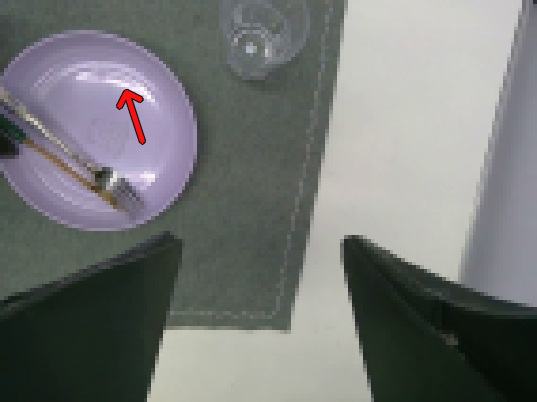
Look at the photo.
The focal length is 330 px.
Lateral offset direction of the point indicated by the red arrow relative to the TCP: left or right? left
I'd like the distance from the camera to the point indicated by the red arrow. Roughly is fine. ~14 inches
